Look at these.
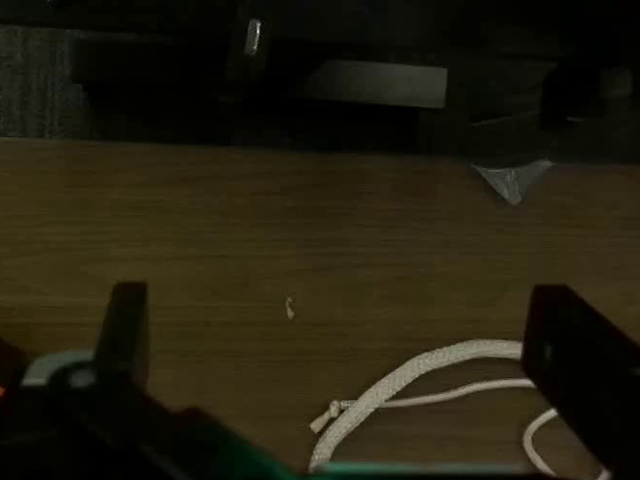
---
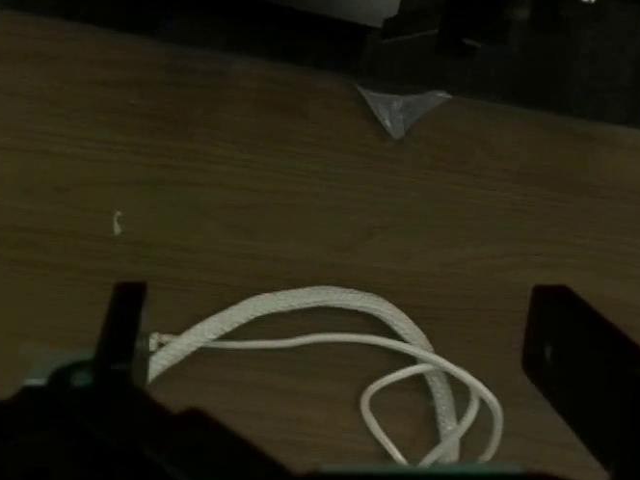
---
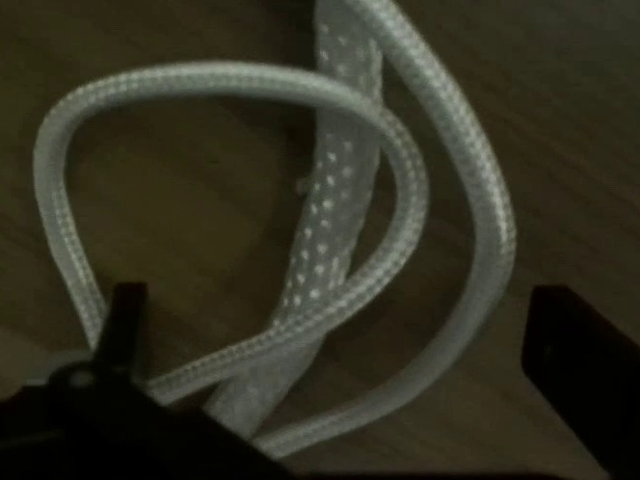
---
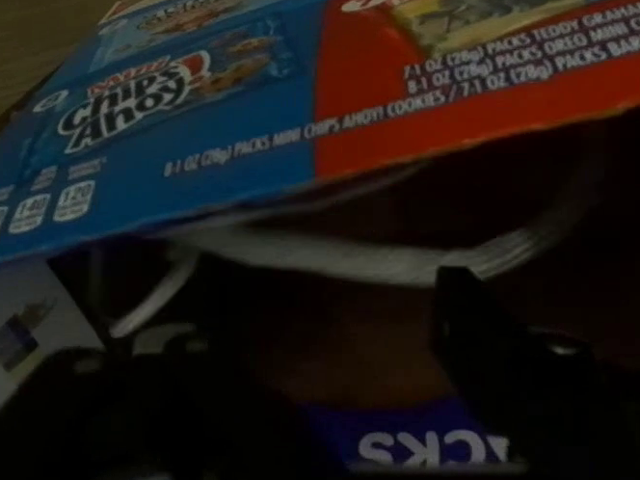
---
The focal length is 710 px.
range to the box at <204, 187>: 16.8 cm.
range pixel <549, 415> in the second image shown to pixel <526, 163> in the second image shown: 18.5 cm.
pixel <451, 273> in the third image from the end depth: 50.7 cm.
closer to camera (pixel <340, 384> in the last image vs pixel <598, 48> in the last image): Pixel <598, 48> in the last image.
